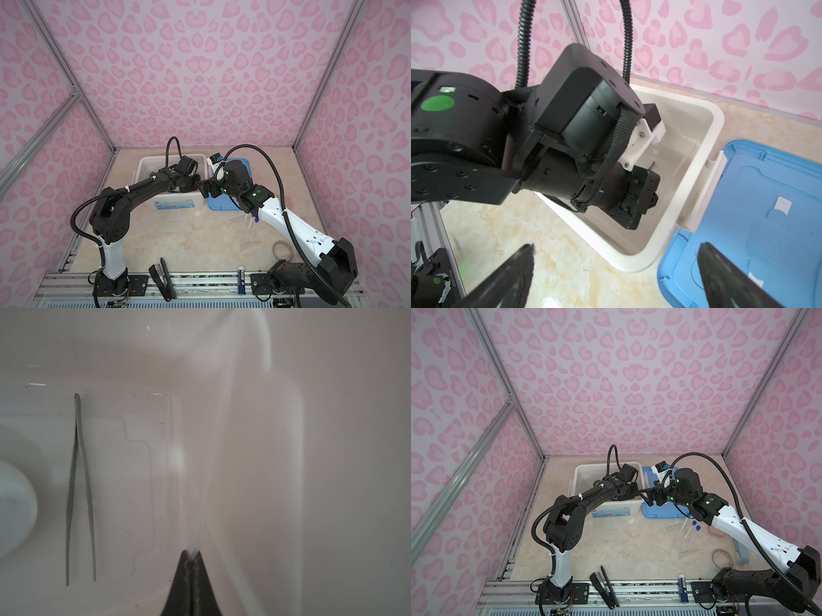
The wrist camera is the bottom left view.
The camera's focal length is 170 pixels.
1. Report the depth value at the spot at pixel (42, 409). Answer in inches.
Around 4.5 inches.
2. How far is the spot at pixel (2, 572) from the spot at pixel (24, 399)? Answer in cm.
Around 11.7 centimeters.
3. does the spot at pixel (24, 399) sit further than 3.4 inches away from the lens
Yes.
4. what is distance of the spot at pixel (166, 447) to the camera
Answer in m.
Around 0.159 meters.
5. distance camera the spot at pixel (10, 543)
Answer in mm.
Around 100 millimeters.
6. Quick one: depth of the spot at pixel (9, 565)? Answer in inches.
Around 4.4 inches.
